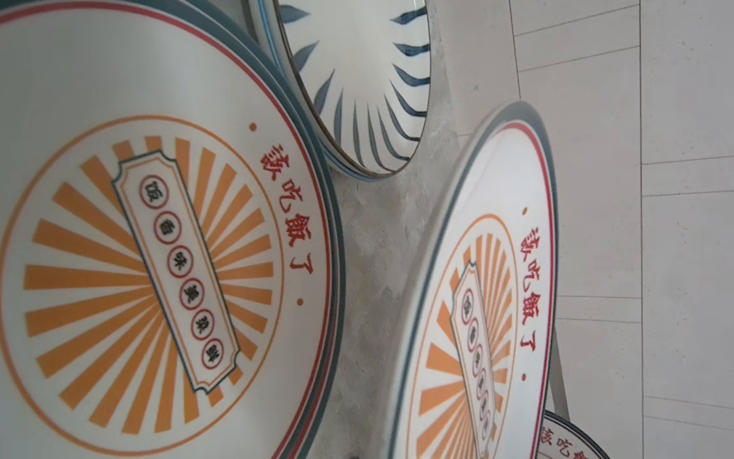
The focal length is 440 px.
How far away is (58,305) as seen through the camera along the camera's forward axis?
123 mm

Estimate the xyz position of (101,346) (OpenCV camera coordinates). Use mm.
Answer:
(-82, 34, 133)

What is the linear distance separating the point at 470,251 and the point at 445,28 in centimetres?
45.0

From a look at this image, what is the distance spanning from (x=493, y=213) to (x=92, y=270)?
0.445ft

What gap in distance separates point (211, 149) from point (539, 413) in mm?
194

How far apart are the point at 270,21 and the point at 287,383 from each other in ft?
0.529

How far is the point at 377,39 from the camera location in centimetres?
32.4

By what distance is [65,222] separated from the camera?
126mm

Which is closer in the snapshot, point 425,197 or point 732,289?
point 425,197

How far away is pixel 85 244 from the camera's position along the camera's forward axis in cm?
13.0

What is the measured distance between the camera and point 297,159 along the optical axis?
210mm

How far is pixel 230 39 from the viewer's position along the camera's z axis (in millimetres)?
170

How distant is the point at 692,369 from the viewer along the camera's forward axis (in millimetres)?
586

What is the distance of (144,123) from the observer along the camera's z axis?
146 millimetres

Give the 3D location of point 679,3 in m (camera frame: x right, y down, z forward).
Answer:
(0.304, -0.206, 0.428)

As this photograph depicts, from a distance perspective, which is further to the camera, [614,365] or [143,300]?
[614,365]

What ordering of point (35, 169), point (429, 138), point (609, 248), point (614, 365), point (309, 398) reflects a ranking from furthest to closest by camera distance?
point (614, 365) > point (609, 248) > point (429, 138) > point (309, 398) > point (35, 169)

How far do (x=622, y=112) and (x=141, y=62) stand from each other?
19.89 inches

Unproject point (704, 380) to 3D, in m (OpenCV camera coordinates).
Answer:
(0.454, 0.190, 0.586)

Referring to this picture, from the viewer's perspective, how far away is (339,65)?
0.910ft

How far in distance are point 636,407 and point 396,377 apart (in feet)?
2.394

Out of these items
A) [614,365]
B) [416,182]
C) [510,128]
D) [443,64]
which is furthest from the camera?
[614,365]

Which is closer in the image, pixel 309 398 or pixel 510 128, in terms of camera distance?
pixel 510 128
